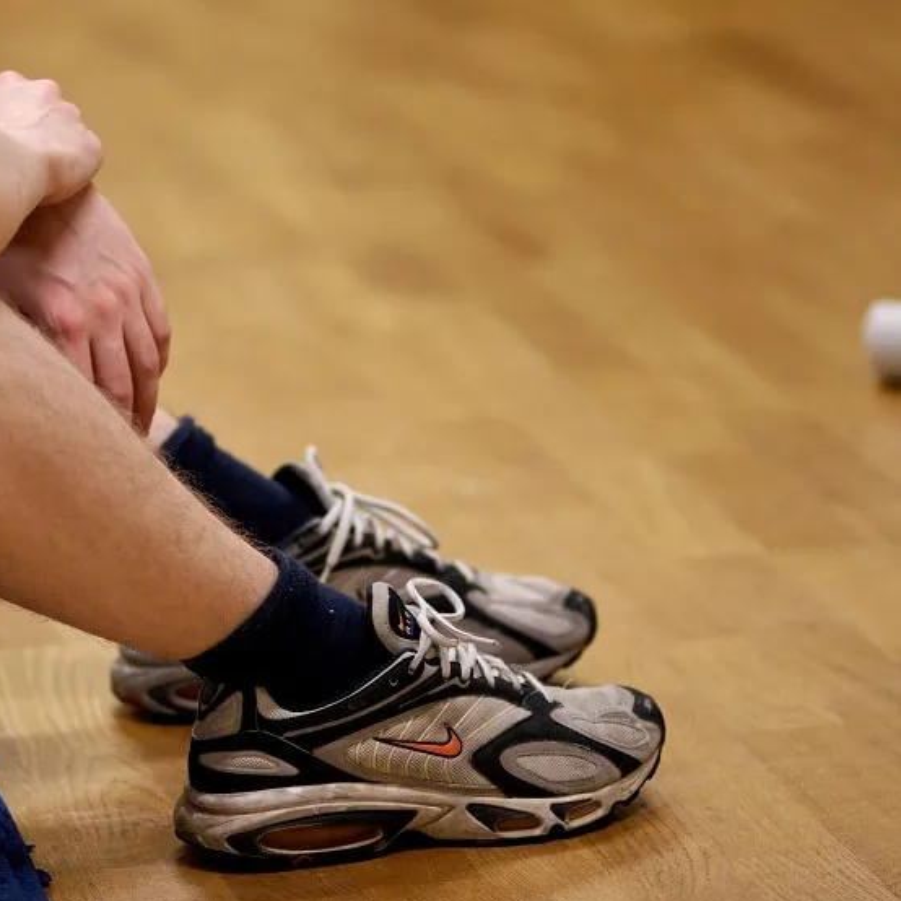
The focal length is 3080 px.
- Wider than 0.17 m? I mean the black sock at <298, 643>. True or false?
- false
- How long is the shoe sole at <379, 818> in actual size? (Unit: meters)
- approx. 0.28 m
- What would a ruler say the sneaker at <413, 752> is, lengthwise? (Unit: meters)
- approx. 0.29 m
